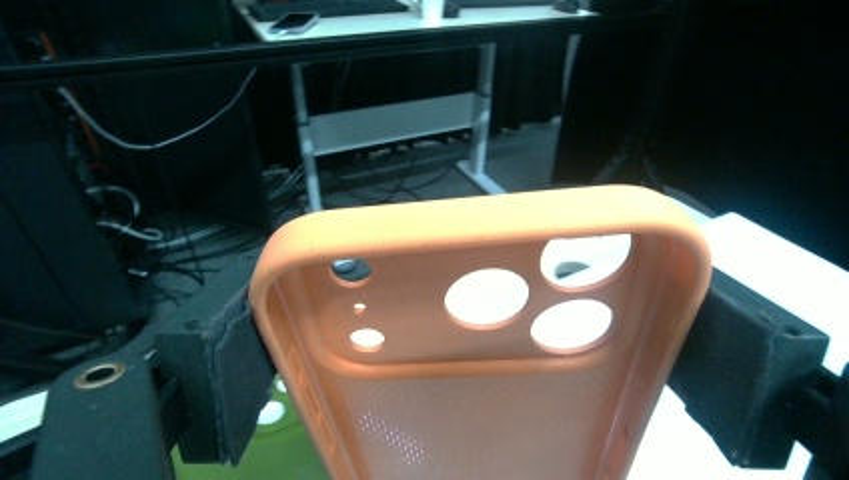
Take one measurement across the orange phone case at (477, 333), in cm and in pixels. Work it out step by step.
Real span ≈ 7.4 cm
Endpoints: (261, 333), (687, 333)
Span in pixels = 687 - 261 = 426 px
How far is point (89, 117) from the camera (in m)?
1.196
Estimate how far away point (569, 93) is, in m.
1.498
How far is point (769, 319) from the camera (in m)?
0.066
